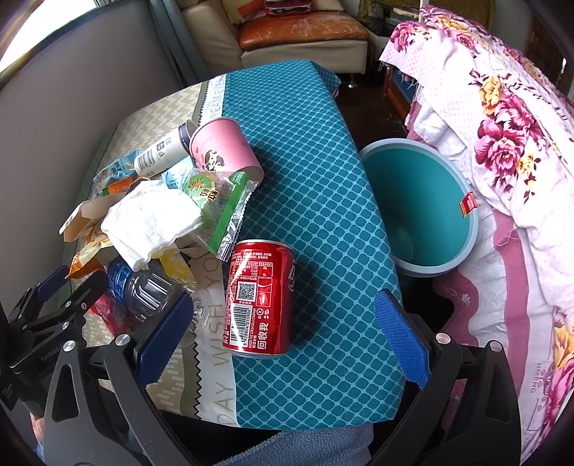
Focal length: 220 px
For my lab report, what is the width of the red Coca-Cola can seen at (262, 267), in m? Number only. 0.054
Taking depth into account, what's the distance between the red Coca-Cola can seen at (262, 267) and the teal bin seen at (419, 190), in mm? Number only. 395
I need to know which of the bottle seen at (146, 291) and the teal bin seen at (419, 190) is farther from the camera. teal bin
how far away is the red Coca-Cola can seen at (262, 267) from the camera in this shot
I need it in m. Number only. 0.171
